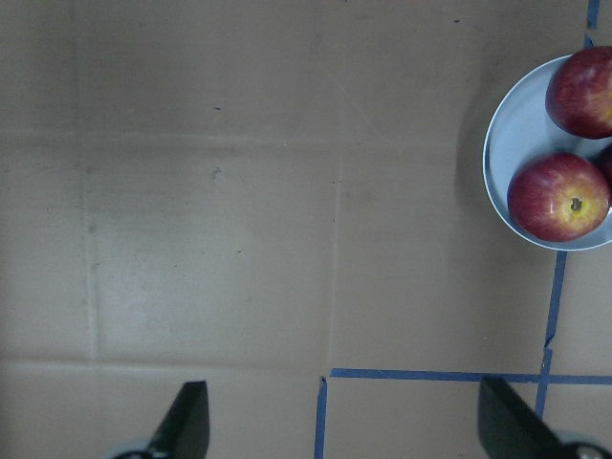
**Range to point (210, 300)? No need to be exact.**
0.46 m

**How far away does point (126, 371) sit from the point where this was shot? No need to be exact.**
0.47 m

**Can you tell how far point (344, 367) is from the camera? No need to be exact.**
0.48 m

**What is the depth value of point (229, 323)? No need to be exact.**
0.47 m

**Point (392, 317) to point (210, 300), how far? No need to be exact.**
0.19 m

